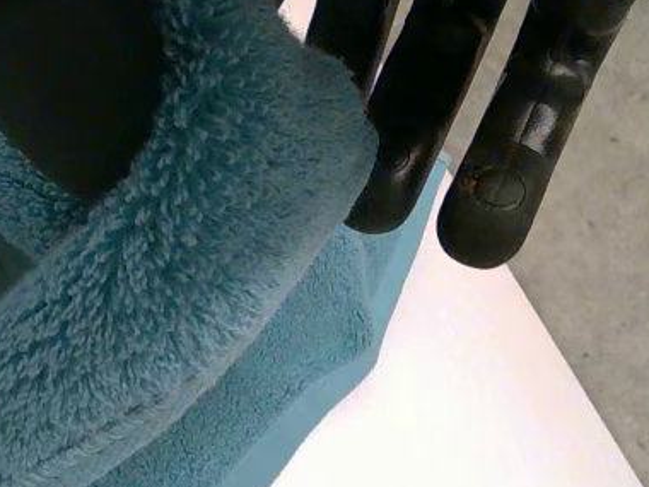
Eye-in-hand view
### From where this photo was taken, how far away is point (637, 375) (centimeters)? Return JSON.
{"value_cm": 63.6}

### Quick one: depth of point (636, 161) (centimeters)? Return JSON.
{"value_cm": 61.2}

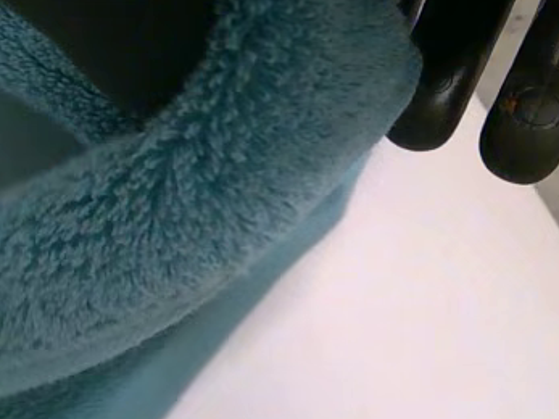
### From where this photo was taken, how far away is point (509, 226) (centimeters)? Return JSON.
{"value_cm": 53.5}

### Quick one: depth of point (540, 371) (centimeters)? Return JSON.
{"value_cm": 43.9}

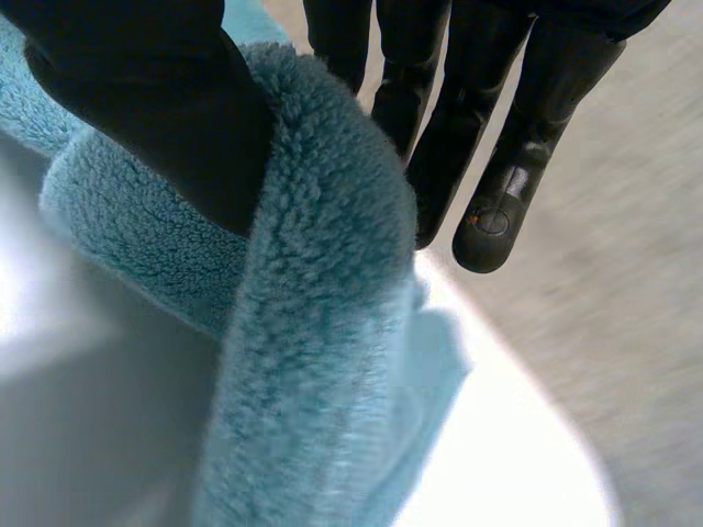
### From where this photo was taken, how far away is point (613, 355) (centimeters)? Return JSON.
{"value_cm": 58.7}

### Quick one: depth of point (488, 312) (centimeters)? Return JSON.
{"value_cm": 64.4}

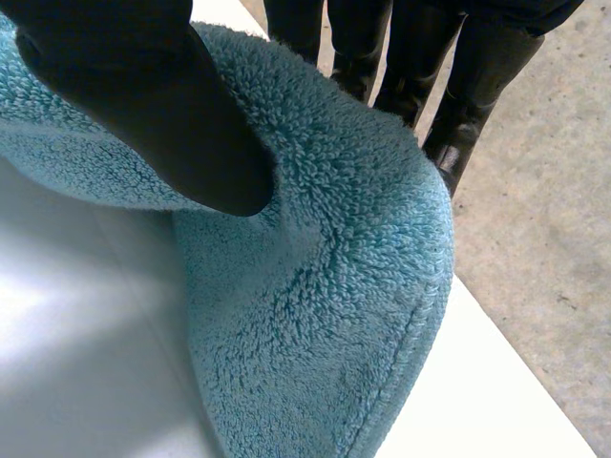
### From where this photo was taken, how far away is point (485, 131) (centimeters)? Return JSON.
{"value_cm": 59.0}

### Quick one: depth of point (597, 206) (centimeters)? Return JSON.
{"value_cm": 52.5}

